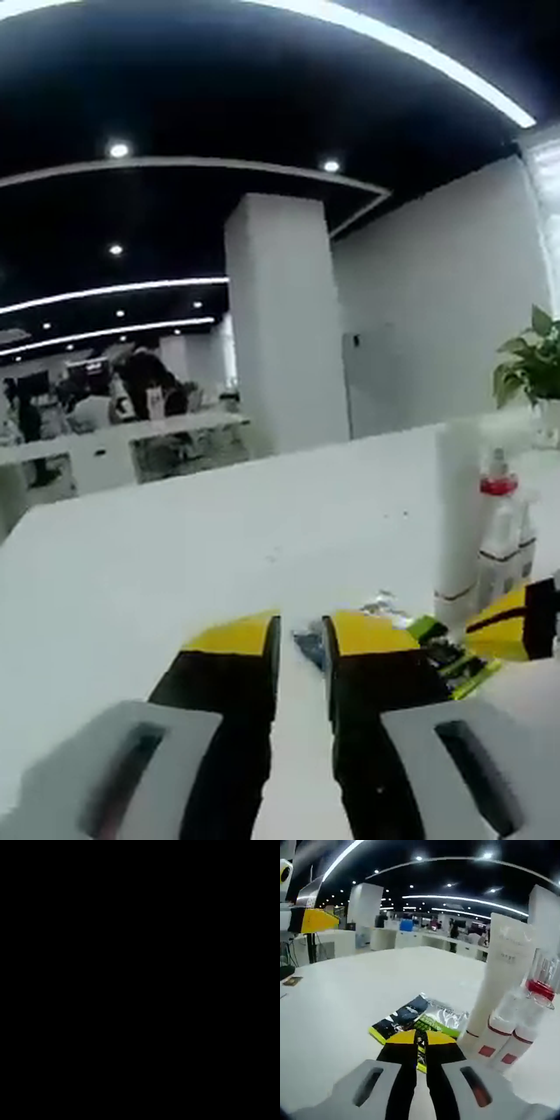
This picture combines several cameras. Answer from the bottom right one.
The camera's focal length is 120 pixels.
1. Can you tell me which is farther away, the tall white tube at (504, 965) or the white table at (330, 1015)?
the white table
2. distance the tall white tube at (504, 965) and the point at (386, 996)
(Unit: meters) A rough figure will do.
0.26 m
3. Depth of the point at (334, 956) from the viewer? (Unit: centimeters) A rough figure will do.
160 cm
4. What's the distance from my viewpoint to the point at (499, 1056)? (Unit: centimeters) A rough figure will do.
9 cm
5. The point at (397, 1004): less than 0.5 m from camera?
yes
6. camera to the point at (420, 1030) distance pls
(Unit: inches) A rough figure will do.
8 in
